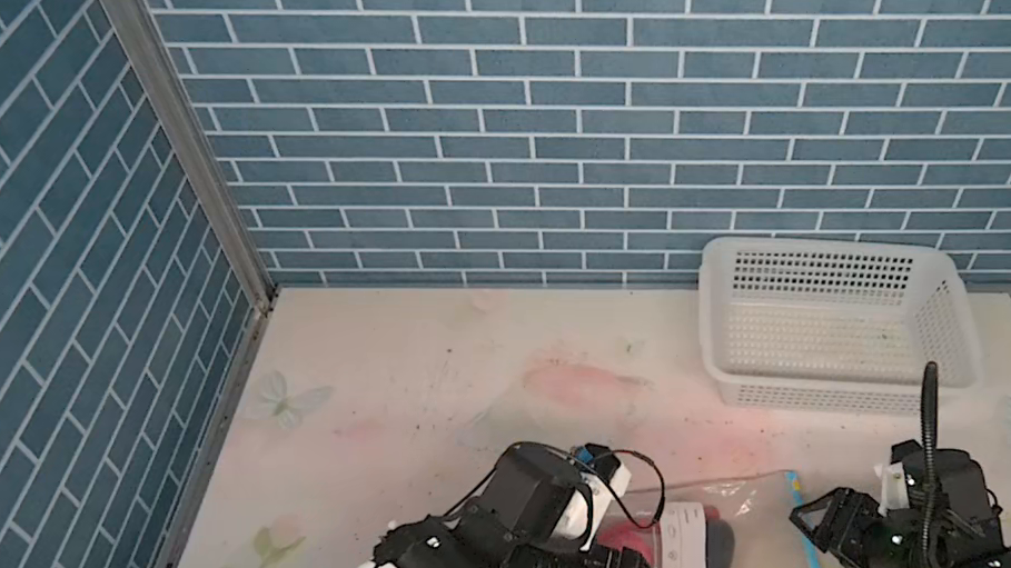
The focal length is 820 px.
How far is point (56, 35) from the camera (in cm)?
82.5
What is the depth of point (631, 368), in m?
1.160
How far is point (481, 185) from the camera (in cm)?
112.6
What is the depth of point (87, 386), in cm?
86.1
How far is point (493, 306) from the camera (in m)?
1.226
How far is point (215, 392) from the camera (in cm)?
115.7
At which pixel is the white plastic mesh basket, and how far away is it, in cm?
(814, 325), 118.9 cm
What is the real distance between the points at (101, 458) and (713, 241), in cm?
80.1
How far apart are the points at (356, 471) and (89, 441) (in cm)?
29.7
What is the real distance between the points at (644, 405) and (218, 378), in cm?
61.0
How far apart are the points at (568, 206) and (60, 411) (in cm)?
65.1
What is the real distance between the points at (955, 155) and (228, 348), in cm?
105.6
